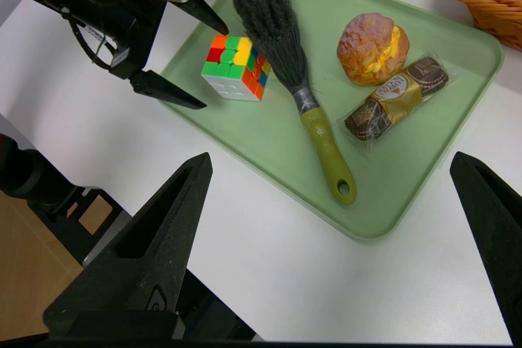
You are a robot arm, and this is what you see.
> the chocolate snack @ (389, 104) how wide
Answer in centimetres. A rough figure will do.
4 cm
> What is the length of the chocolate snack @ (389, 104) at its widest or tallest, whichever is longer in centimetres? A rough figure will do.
11 cm
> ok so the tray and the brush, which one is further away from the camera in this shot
the tray
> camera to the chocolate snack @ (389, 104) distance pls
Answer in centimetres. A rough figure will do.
32 cm
